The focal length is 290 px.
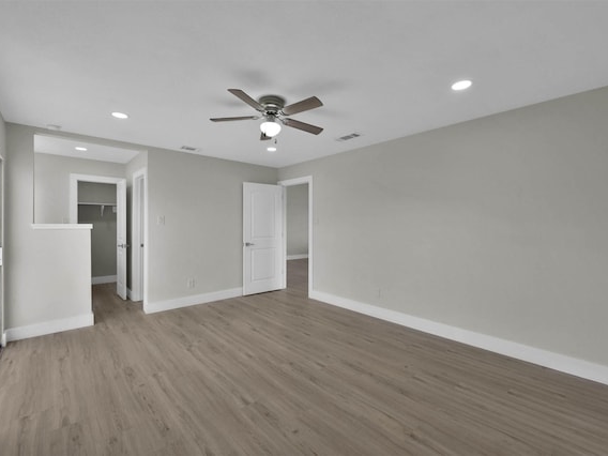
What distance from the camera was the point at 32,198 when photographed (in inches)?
139

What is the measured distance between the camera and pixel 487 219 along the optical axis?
116 inches

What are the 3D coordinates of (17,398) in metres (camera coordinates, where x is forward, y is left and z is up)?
(2.31, 2.18, -1.31)

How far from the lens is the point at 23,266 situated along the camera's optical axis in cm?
349

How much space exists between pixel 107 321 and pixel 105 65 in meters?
3.32

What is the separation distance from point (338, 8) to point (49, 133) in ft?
12.9

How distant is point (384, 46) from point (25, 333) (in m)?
4.75

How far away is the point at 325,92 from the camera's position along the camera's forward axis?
2509 millimetres

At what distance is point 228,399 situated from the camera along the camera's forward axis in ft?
7.27

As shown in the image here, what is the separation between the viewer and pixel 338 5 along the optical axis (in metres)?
1.51

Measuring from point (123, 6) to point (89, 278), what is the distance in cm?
346

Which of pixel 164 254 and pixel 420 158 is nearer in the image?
pixel 420 158

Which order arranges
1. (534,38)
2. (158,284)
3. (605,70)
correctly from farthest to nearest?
(158,284) → (605,70) → (534,38)

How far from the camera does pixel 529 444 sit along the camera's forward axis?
167cm

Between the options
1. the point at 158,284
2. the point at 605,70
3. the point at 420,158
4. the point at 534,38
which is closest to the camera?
the point at 534,38

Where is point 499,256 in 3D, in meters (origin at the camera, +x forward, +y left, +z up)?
(2.87, -2.04, -0.30)

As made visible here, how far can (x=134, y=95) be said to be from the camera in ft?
8.69

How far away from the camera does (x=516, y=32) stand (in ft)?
5.45

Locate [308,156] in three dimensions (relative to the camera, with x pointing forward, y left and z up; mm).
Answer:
(4940, -100, 1225)

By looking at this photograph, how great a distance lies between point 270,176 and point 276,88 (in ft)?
11.2

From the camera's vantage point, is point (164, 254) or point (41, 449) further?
point (164, 254)

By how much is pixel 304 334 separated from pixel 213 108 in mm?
2695

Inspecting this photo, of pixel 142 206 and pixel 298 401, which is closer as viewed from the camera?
pixel 298 401
